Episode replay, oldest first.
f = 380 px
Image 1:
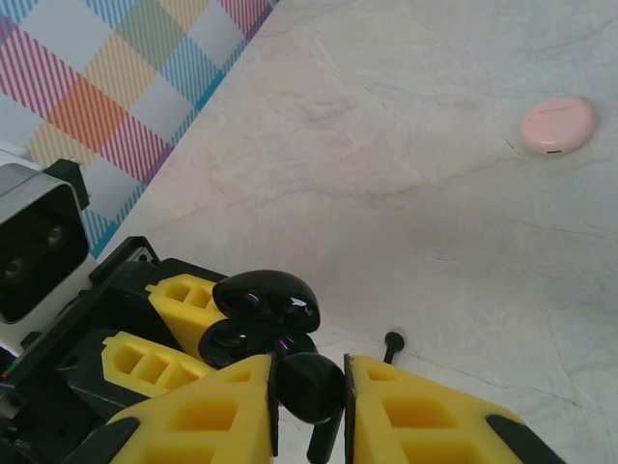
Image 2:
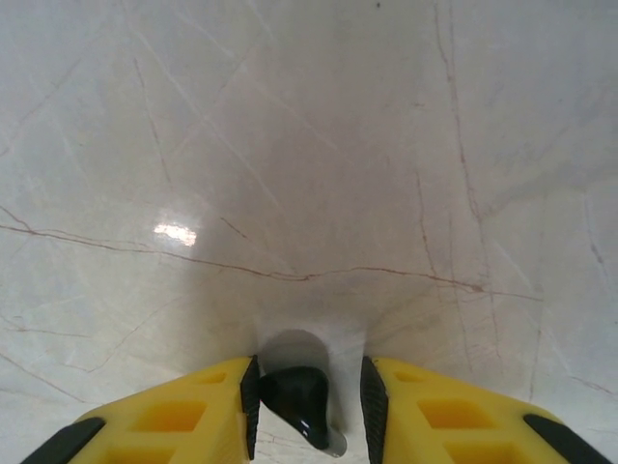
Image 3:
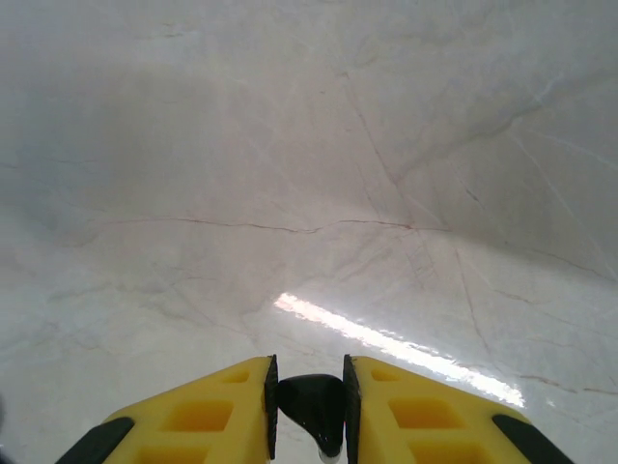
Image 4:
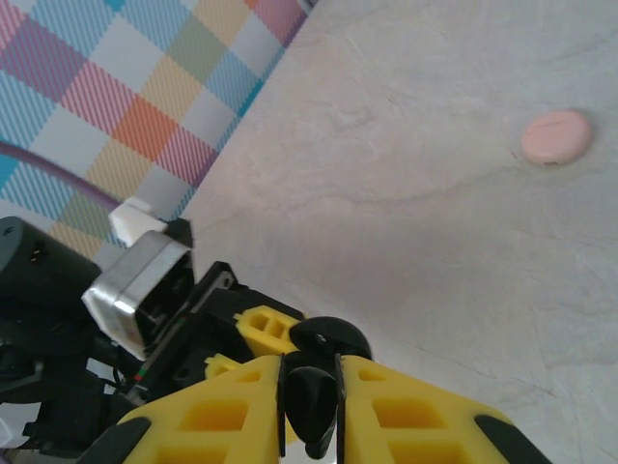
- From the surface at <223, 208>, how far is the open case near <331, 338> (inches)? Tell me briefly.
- The distance is about 18.8 in.
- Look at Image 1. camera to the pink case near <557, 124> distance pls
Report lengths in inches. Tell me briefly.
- Close to 11.3 in.
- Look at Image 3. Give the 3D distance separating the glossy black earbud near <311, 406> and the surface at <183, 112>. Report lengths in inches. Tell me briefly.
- Roughly 5.3 in in a straight line.
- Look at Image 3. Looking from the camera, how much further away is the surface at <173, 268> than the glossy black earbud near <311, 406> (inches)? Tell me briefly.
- Just about 4.1 in.
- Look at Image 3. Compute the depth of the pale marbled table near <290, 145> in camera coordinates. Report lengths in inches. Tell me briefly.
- Roughly 5.8 in from the viewpoint.
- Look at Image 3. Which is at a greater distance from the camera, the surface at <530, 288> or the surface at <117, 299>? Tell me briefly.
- My answer is the surface at <117, 299>.
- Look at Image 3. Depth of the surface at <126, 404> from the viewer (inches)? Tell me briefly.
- Maybe 9.0 in.
